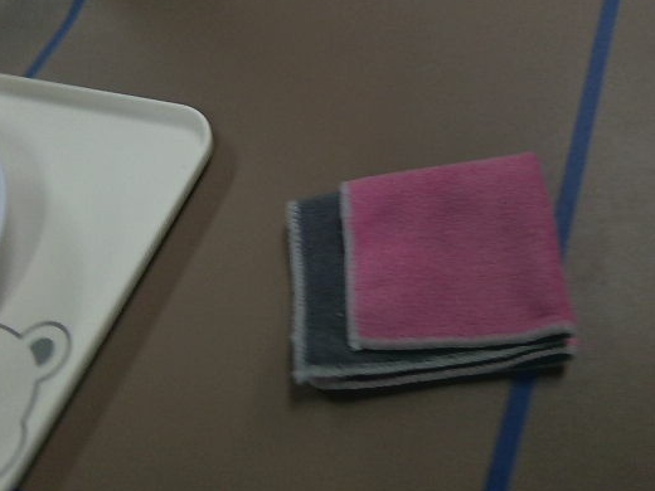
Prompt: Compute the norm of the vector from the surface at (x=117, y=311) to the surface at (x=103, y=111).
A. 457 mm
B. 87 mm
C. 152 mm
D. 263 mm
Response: C

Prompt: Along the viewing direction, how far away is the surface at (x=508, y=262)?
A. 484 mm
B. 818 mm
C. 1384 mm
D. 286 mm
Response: D

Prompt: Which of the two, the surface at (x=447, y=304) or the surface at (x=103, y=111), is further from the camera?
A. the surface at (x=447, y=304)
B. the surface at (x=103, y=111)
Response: B

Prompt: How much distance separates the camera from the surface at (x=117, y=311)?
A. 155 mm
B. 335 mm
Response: B

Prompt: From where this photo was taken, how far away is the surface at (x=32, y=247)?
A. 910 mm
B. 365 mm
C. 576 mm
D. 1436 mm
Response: B

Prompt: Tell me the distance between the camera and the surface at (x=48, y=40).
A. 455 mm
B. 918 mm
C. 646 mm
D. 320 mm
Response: A

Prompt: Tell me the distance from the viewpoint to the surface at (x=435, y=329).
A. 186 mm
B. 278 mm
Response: B

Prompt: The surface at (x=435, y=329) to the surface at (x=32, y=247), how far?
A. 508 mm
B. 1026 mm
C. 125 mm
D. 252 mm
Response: D

